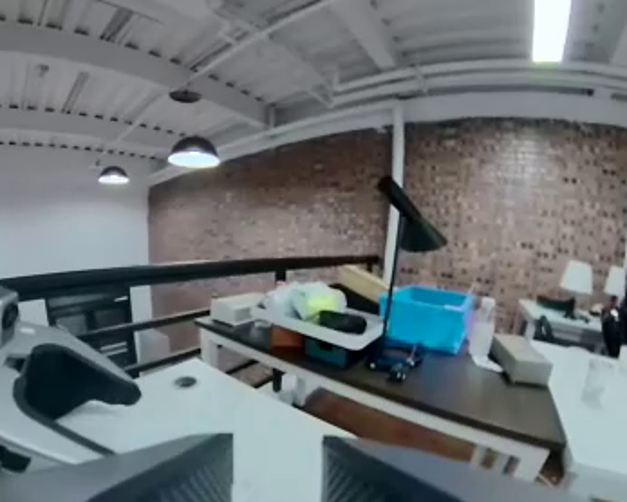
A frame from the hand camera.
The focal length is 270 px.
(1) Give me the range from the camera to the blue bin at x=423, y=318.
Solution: 0.86 m.
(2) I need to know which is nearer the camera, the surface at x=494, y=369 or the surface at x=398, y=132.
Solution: The surface at x=494, y=369.
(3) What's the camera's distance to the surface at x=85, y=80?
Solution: 2.31 m.
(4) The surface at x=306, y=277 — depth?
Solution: 3.39 m.
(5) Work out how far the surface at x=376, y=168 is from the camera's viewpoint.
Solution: 2.95 m.
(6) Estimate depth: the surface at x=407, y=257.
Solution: 2.74 m.
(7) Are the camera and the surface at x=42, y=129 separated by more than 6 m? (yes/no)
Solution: No.
